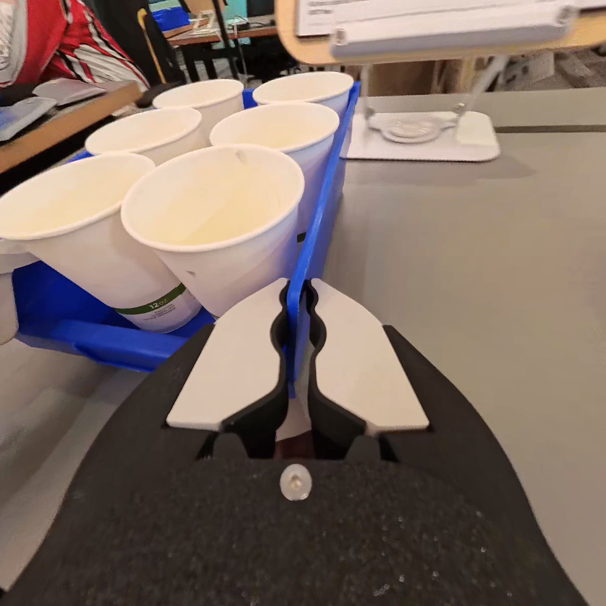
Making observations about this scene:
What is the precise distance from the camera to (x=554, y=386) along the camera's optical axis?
171 mm

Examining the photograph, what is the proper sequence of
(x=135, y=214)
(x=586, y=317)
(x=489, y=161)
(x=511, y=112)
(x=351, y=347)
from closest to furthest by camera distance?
(x=351, y=347)
(x=135, y=214)
(x=586, y=317)
(x=489, y=161)
(x=511, y=112)

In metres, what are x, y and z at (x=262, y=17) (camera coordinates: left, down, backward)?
(0.319, -2.205, -2.001)

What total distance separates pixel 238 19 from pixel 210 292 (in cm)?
293.2

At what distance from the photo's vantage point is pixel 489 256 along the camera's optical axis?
24.3 cm

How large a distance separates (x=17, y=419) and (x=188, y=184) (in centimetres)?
21.5

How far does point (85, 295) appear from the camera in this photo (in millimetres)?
216

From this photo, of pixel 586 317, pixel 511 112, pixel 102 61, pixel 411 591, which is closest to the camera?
pixel 411 591

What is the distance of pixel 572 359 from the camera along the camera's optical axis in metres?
0.180

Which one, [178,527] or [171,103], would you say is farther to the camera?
[171,103]

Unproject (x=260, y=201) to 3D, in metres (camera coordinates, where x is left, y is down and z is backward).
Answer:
(0.026, -0.062, -0.158)

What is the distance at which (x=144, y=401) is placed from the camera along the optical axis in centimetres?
6.7

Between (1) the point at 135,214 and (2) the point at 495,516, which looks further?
(1) the point at 135,214

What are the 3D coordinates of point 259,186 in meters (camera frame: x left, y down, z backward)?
(0.026, -0.070, -0.154)

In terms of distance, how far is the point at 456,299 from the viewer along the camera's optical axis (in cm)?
21.8

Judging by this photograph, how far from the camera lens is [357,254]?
26.2cm

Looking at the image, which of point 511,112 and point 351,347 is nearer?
point 351,347

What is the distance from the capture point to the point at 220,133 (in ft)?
0.596

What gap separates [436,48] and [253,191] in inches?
10.35

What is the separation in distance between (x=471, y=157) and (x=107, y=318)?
0.457m

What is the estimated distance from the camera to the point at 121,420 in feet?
0.207

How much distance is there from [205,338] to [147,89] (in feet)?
4.650

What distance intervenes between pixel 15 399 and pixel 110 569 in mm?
257
